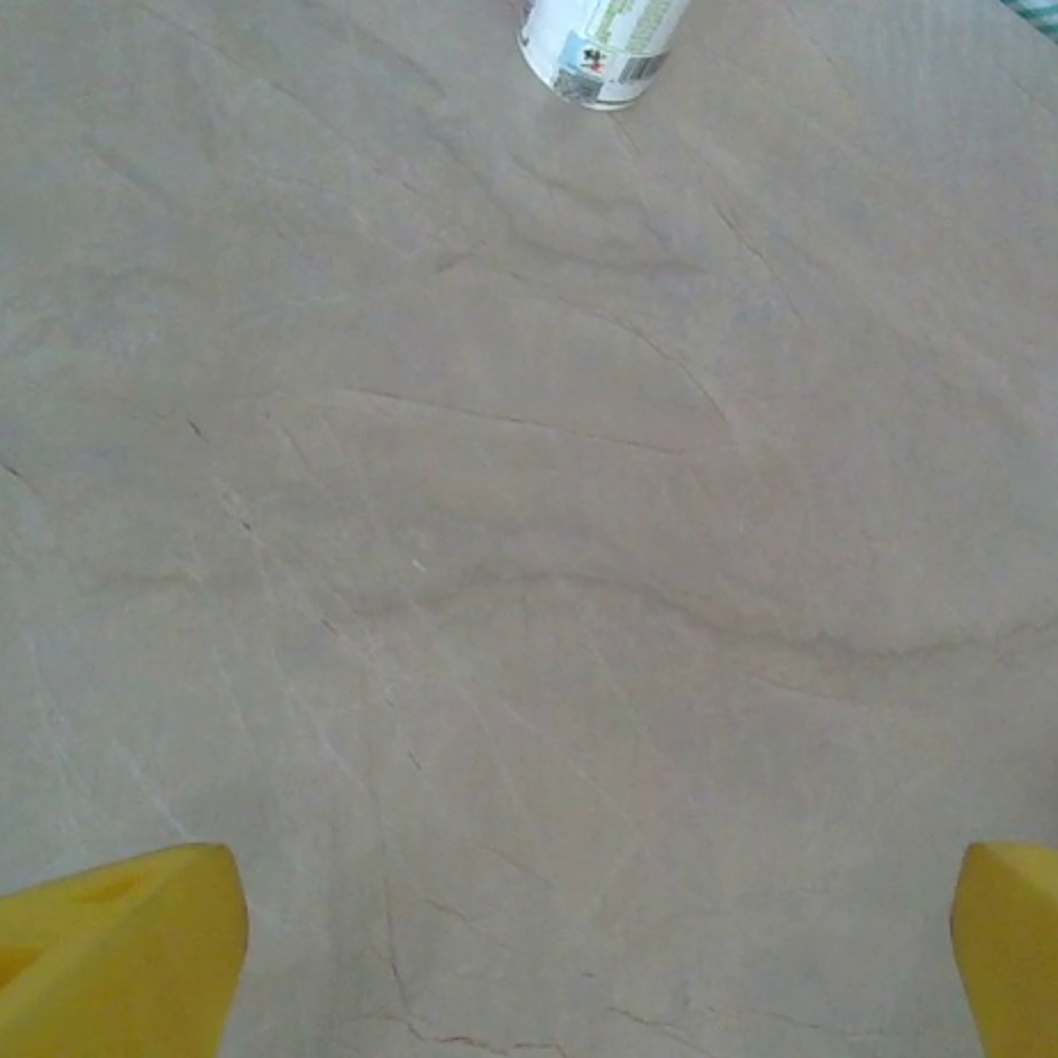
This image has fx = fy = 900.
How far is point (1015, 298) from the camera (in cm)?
35.7
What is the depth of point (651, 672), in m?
0.252
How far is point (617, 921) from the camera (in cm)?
22.9
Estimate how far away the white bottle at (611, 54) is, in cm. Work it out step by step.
Physical size: about 4.7 cm
Edges: (523, 54), (665, 54)
Size in the image = 665 - 523 = 142 px
Depth = focal length * physical size / size in the image = 900 * 4.7 / 142 = 29.8 cm
